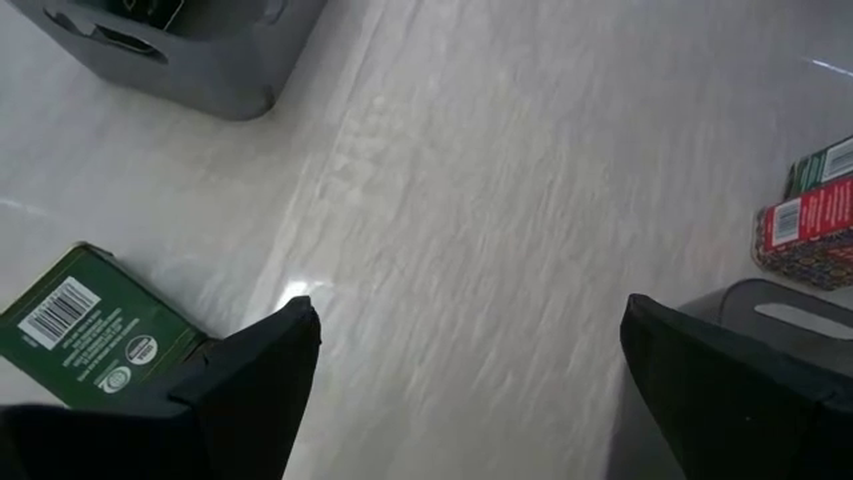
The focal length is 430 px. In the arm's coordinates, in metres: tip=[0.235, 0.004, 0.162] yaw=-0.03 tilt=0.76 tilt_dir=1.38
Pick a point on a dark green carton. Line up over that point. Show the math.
Dark green carton: pixel (93, 334)
Spot straight below the gripper: (406, 383)
Error right in the image ≈ -0.160 m
Error up in the image ≈ 0.017 m
Image right, in the arm's axes = (cos(yaw), sin(yaw)) = (cos(-0.03), sin(-0.03)) = (1.000, -0.030)
Image up, in the arm's axes = (-sin(yaw), cos(yaw)) = (0.030, 1.000)
Move = error right × image right + error up × image up = -0.160 × (1.000, -0.030) + 0.017 × (0.030, 1.000) = (-0.159, 0.022) m
Target = tip + move = (0.235, 0.004) + (-0.159, 0.022) = (0.076, 0.026) m
Distance to move = √((-0.159)² + 0.022²) = 0.161 m
Lined up already (within 0.02 m)? 0.161 ≥ 0.02, so no
